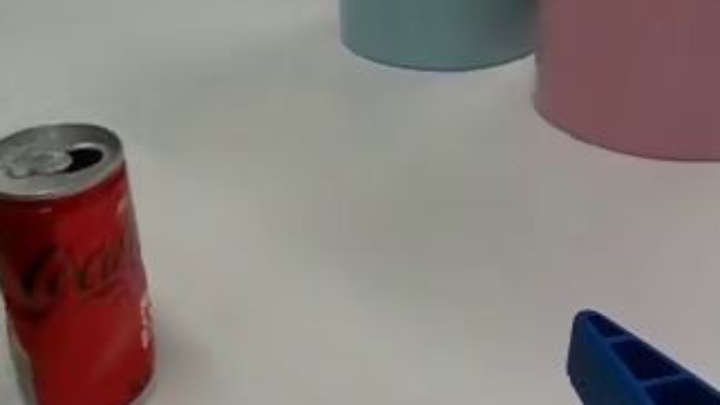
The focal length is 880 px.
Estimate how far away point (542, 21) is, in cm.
52.0
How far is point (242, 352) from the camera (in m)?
0.36
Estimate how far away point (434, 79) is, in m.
0.59
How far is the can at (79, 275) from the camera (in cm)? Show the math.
True size: about 5.0 cm
Endpoints: (1, 291), (141, 263)
Size in the image = sqrt((141 - 1)^2 + (291 - 263)^2) = 143 px
Distance from the camera = focal length * true size / size in the image = 880 * 5.0 / 143 = 30.8 cm
